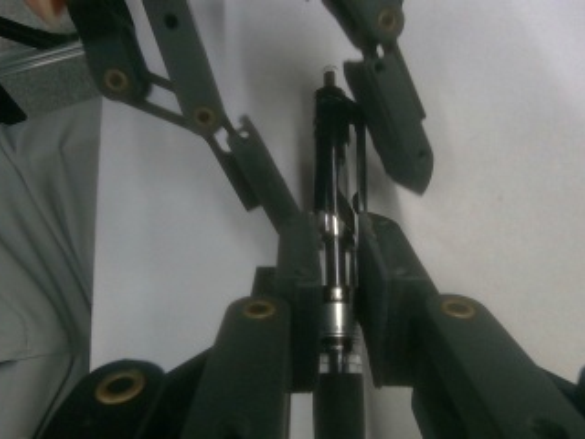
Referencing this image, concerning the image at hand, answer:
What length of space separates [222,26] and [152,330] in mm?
139

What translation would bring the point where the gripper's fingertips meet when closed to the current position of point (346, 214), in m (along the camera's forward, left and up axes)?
(-0.017, -0.002, 0.008)

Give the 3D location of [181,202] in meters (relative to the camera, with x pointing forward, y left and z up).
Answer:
(0.151, 0.042, 0.007)

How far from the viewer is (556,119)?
0.141 m

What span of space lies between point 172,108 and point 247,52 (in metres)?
0.042

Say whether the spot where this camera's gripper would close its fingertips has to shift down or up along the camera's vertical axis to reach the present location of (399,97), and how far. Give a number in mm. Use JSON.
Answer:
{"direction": "up", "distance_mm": 40}

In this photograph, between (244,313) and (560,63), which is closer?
(244,313)

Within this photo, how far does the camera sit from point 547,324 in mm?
114

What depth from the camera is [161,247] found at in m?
0.144

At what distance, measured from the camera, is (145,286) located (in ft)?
0.455

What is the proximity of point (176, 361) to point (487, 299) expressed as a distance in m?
0.098

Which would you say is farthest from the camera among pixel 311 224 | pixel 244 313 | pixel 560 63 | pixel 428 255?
pixel 560 63

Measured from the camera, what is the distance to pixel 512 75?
151 millimetres

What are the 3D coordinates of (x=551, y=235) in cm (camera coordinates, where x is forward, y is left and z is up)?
(12.4, -8.3, -0.5)

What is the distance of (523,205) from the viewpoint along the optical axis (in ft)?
0.425

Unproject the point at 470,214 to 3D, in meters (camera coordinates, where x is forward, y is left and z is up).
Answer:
(0.131, -0.060, 0.002)

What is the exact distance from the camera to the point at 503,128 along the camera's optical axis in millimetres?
142

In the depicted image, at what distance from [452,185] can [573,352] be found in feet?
0.200

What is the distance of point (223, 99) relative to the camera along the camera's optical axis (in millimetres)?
168

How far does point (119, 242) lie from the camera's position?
148 millimetres

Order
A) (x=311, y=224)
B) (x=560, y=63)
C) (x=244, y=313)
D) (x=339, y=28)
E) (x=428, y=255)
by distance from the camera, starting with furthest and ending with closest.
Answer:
1. (x=339, y=28)
2. (x=560, y=63)
3. (x=428, y=255)
4. (x=311, y=224)
5. (x=244, y=313)

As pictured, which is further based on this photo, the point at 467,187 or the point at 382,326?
the point at 467,187

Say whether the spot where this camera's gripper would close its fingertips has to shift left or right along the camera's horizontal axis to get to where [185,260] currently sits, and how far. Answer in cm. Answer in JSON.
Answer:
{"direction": "left", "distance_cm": 4.9}

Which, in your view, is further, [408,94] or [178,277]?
[178,277]

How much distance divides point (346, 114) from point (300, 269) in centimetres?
5.6

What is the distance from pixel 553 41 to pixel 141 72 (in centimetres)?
15.5

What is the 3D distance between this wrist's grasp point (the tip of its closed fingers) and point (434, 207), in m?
0.044
